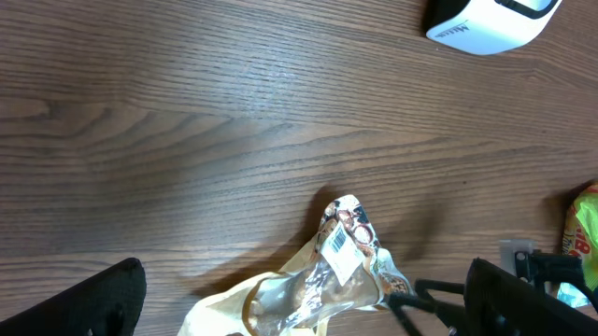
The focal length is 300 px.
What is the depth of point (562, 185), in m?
0.434
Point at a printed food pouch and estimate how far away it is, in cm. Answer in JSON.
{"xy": [339, 276], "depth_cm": 28.6}
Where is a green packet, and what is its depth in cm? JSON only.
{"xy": [580, 234], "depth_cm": 43.7}
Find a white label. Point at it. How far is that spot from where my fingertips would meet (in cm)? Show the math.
Where the fingertips would meet: at (297, 276), depth ≈ 9.5 cm
White label: at (343, 256), depth ≈ 28.7 cm
Ahead = object depth - fingertip depth = 28.7 - 9.5 = 19.2 cm
Right of the fingertips ≈ 4.1 cm
Down from the fingertips ≈ 4.9 cm
Straight-line distance = √(ahead² + right² + down²) = √(19.2² + 4.1² + 4.9²) = 20.2 cm
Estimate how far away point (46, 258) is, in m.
0.243
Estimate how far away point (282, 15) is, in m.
0.255
